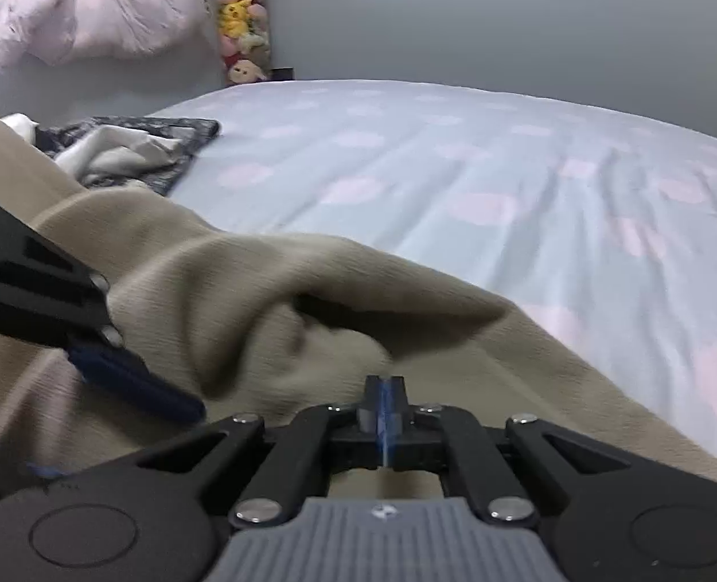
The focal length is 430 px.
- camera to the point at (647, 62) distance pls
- Around 43.3 inches
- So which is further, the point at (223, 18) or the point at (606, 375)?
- The point at (223, 18)
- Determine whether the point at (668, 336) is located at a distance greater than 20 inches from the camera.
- No
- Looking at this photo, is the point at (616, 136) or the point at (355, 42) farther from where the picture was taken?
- The point at (355, 42)
